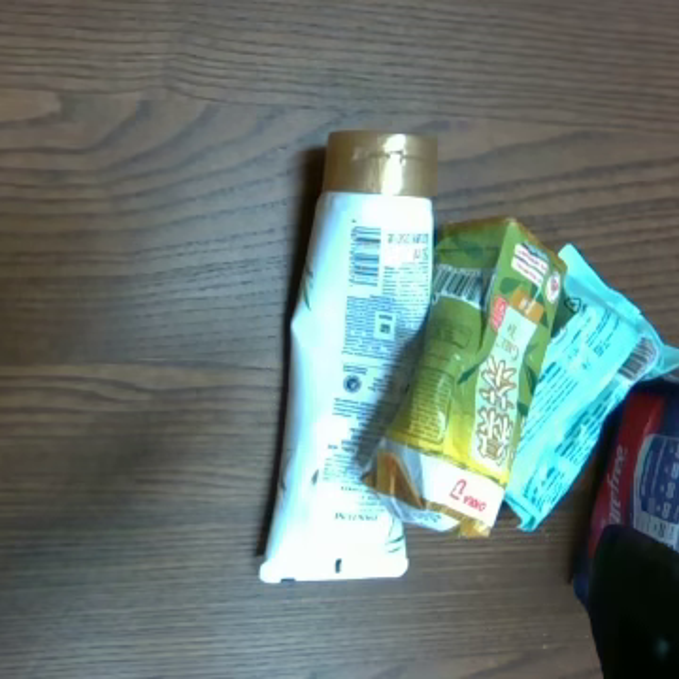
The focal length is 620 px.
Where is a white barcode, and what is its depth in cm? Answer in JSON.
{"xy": [366, 236], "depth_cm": 25.7}
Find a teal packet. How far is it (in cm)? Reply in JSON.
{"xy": [606, 355], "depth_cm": 29.3}
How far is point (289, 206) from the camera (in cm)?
29.4
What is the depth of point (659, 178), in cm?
32.6
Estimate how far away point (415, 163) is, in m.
0.26
